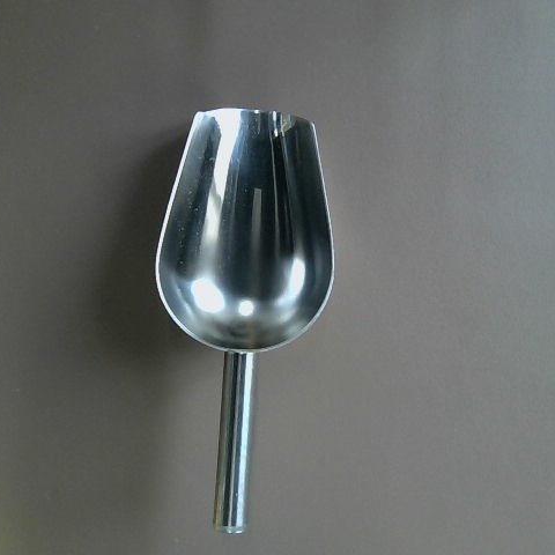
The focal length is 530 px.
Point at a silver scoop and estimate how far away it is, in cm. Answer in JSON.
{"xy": [244, 260], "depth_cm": 29.2}
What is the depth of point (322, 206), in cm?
29.7
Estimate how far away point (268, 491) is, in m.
0.336
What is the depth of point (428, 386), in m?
0.336
